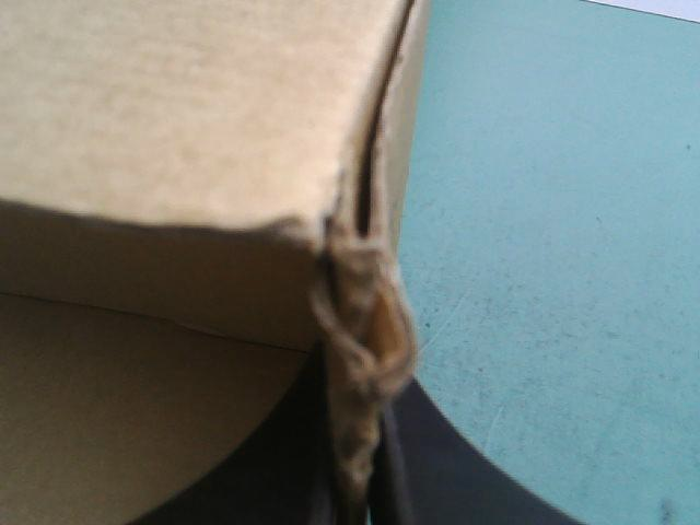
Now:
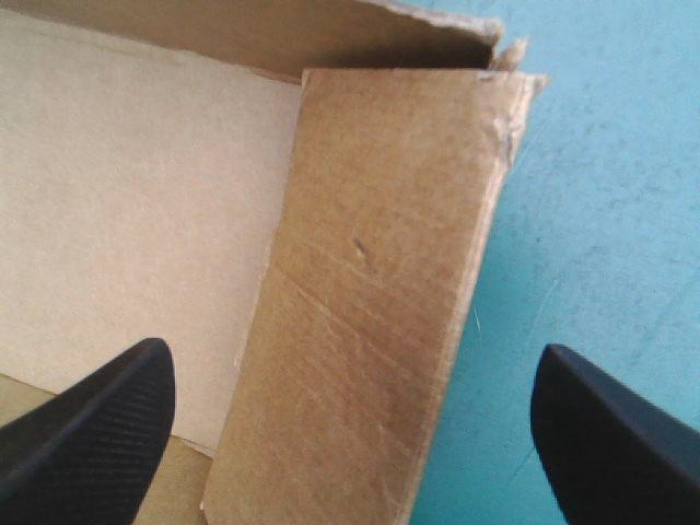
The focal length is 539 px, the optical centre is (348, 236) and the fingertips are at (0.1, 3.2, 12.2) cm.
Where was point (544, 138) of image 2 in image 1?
[476, 291]
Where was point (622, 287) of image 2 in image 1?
[559, 416]
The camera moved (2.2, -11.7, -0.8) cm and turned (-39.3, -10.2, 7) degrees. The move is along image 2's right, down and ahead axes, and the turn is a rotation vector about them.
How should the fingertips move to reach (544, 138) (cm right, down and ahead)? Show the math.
Match in image 1: (476, 291)
Lens distortion: small
Without the rotation = (476, 291) rotated by (39.3, 10.2, -7) degrees = (607, -163)
Parallax in y = -163 − 138 = -301 px
Pixels from centre = -163 − 236 = -399 px
Depth = (focal length × move down − pixels from centre × move ahead) ÷ parallax = (539 × (-11.7) − (-399) × (-0.8)) ÷ (-301) = (-6306.3 − 319.2) ÷ (-301) = -6625.5 ÷ (-301) = 22.0 cm
Right of the camera = (x − centre x) × depth ÷ focal length = (544 − 348) × 22.0 ÷ 539 = 8.0 cm
Down from the camera = (y − centre y) × depth ÷ focal length = (138 − 236) × 22.0 ÷ 539 = -4.0 cm
Offset = (right, down, depth) − fingertips = (8.0, -4.0, 22.0) − (0.1, 3.2, 12.2) = (7.9, -7.2, 9.8) cm
Between the fingers? no
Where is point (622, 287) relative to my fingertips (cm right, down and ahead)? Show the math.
Match in image 1: (559, 416)
Lens distortion: small
Without the rotation = (559, 416) rotated by (39.3, 10.2, -7) degrees = (690, -9)
Parallax in y = -9 − 287 = -296 px
Pixels from centre = -9 − 236 = -245 px
Depth = (focal length × move down − pixels from centre × move ahead) ÷ parallax = (539 × (-11.7) − (-245) × (-0.8)) ÷ (-296) = (-6306.3 − 196) ÷ (-296) = -6502.3 ÷ (-296) = 22.0 cm
Right of the camera = (x − centre x) × depth ÷ focal length = (622 − 348) × 22.0 ÷ 539 = 11.2 cm
Down from the camera = (y − centre y) × depth ÷ focal length = (287 − 236) × 22.0 ÷ 539 = 2.1 cm
Offset = (right, down, depth) − fingertips = (11.2, 2.1, 22.0) − (0.1, 3.2, 12.2) = (11.1, -1.1, 9.8) cm
Between the fingers? no
